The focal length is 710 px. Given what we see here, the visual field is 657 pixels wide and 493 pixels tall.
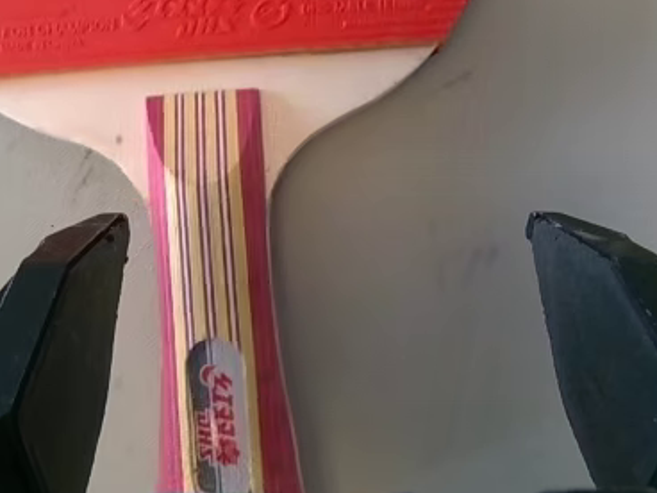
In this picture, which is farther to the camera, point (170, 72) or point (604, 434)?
point (170, 72)

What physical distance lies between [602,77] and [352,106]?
58 millimetres

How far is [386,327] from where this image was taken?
5.98 inches

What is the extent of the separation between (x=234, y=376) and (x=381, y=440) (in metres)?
0.039

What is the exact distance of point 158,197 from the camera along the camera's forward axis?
132 mm

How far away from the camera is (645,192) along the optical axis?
0.510ft

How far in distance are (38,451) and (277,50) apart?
93 millimetres

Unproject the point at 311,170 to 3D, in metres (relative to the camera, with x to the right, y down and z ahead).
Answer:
(-0.004, -0.017, 0.153)

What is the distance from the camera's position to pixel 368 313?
152mm

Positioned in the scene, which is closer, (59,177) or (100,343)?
(100,343)

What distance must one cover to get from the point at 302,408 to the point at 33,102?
8.6cm

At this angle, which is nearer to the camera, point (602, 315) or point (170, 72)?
point (602, 315)

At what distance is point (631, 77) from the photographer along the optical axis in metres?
0.157

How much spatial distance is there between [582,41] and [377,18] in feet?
0.158

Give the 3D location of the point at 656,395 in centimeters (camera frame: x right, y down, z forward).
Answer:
(3.8, 1.7, 8.6)

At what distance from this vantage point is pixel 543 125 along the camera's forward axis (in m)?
0.156

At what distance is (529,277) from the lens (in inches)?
6.05

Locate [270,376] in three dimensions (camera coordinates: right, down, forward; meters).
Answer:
(-0.011, 0.024, 0.132)

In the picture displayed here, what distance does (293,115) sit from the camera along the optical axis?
0.141 metres

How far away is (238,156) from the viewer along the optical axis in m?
0.133

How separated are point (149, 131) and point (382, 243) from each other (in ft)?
0.180
